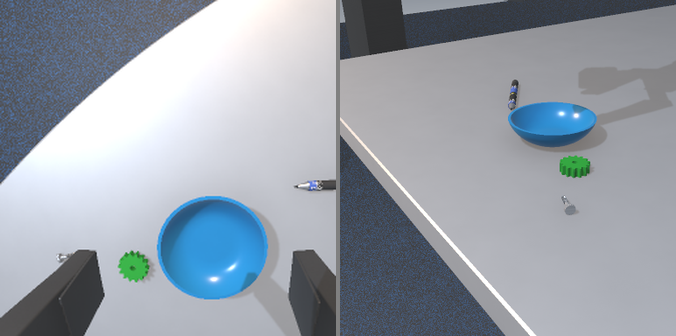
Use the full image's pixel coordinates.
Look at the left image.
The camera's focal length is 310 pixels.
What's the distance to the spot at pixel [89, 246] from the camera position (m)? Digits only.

0.295

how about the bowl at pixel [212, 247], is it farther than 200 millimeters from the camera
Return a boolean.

true

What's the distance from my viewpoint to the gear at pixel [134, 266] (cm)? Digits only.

28.2

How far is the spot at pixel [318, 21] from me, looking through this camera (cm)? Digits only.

25.4

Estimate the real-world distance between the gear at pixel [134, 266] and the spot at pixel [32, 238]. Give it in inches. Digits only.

4.5

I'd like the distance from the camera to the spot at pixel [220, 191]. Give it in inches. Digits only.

10.9

